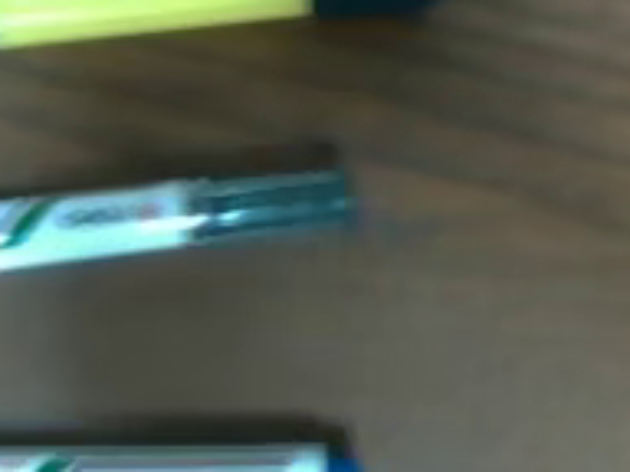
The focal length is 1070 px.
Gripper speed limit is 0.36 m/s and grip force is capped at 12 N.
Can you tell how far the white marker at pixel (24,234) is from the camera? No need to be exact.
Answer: Close to 24 centimeters.
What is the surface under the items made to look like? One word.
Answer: Wood
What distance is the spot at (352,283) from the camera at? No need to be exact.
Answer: The depth is 26 centimeters.
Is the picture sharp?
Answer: No, it's blurry.
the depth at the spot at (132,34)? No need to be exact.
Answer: Approximately 26 centimeters.
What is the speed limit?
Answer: 0.36 m/s
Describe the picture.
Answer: A blurry close-up shows a white marker with a dark cap on a brown wood-look surface, with part of a yellow item with a dark end above it and part of another whitish item with a blue end below.
